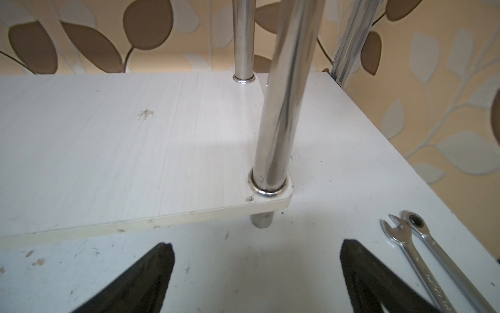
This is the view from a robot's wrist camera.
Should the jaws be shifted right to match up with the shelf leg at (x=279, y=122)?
yep
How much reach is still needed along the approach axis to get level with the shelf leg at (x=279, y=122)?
about 0.023 m
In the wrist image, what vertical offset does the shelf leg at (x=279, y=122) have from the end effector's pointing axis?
up: 0.062 m
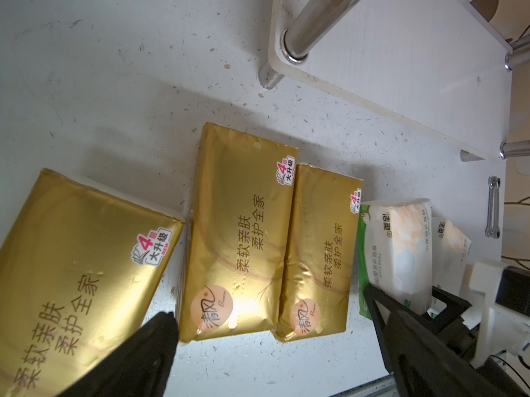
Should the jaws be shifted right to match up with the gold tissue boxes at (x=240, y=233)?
nope
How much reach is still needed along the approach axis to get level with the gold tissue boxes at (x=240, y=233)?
about 0.080 m
